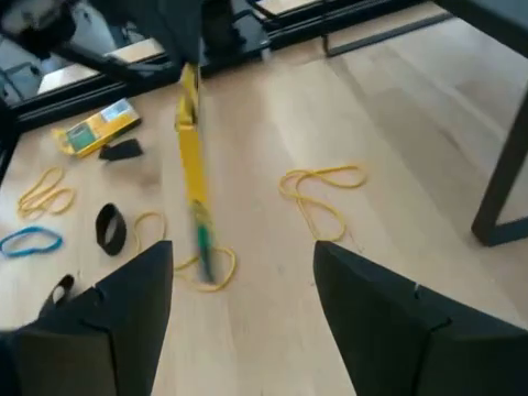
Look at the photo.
- tool tip to the box at <191, 165> along axis: 55 mm
- side shift to align with the box at <191, 165>: left 20 mm
